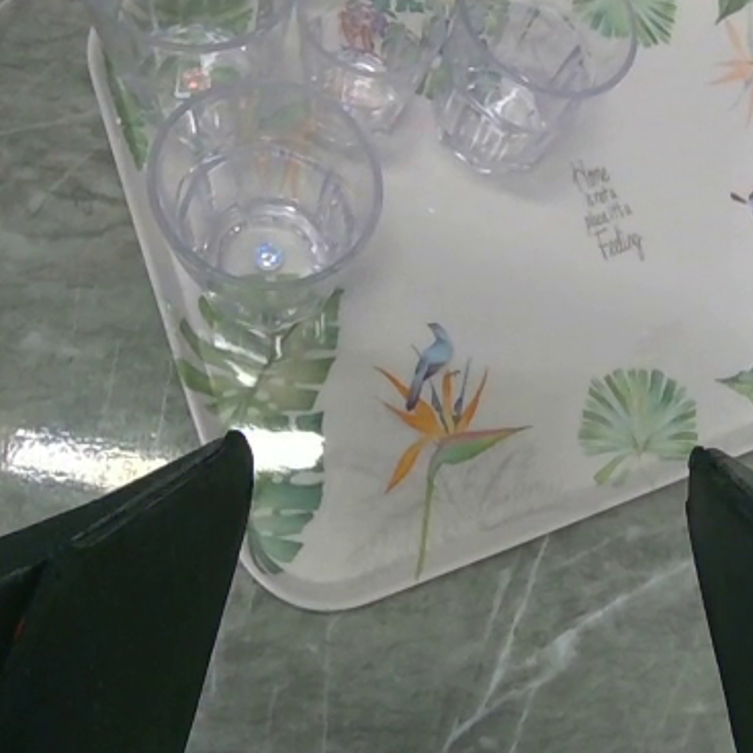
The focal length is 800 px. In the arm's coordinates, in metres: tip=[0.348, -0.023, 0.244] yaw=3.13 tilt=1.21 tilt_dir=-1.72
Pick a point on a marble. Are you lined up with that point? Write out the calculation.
Marble: at (526, 704)
Going straight down, the gripper lands at: (316, 552)
Offset right in the picture ≈ 0.102 m
Offset up in the picture ≈ -0.065 m
Picture right, in the arm's axes = (cos(yaw), sin(yaw)) = (cos(3.13), sin(3.13)) = (-1.000, 0.012)
Picture up, in the arm's axes = (-sin(yaw), cos(yaw)) = (-0.012, -1.000)
Move = offset right · picture right + offset up · picture up = 0.102 · (-1.000, 0.012) + (-0.065) · (-0.012, -1.000) = (-0.101, 0.066) m
Goal = tip + move = (0.348, -0.023) + (-0.101, 0.066) = (0.247, 0.043) m
Distance to move = √((-0.101)² + 0.066²) = 0.121 m
Lined up (within 0.02 m)? 0.121 ≥ 0.02, so no
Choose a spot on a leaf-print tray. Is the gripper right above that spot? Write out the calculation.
Leaf-print tray: at (539, 332)
Going straight down, the gripper lands at: (316, 552)
Offset right in the picture ≈ 0.103 m
Offset up in the picture ≈ 0.113 m
Picture right, in the arm's axes = (cos(yaw), sin(yaw)) = (cos(3.13), sin(3.13)) = (-1.000, 0.012)
Picture up, in the arm's axes = (-sin(yaw), cos(yaw)) = (-0.012, -1.000)
Move = offset right · picture right + offset up · picture up = 0.103 · (-1.000, 0.012) + 0.113 · (-0.012, -1.000) = (-0.104, -0.112) m
Goal = tip + move = (0.348, -0.023) + (-0.104, -0.112) = (0.244, -0.135) m
Distance to move = √((-0.104)² + (-0.112)²) = 0.153 m
Lined up (within 0.02 m)? 0.153 ≥ 0.02, so no
